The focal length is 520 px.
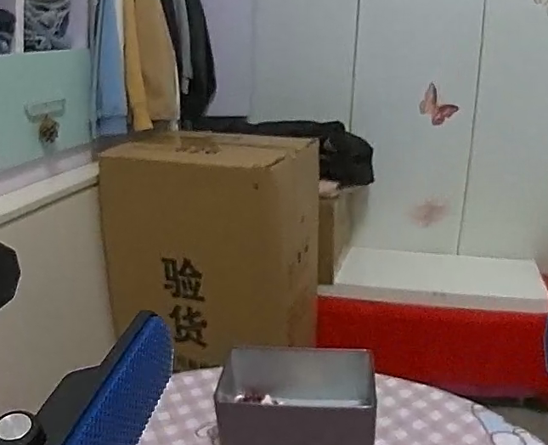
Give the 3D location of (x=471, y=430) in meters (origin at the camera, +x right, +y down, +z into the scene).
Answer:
(0.191, 0.214, 0.476)

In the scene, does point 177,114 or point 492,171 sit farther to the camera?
point 492,171

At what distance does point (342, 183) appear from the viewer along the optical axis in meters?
1.533

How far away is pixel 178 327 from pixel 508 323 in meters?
0.892

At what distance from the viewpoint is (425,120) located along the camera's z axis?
161.7cm

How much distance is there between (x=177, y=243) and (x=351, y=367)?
704mm

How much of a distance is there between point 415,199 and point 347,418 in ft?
4.465

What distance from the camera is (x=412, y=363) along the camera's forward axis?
1.486 metres

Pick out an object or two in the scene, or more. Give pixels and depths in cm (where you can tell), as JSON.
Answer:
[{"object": "jewelry", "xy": [261, 397]}, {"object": "carton", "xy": [210, 245], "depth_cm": 112.8}]

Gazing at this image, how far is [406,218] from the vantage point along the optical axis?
173.7 centimetres

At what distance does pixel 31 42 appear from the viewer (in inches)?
42.92

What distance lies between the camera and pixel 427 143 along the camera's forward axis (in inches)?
64.44

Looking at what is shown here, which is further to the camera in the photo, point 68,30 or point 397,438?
point 68,30

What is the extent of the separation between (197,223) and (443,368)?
0.857 metres

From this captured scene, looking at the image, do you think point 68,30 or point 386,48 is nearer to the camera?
point 68,30

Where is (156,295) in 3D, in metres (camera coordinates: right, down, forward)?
(-0.282, 0.176, 1.229)

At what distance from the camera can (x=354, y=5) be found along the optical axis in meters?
1.568

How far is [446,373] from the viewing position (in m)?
1.466
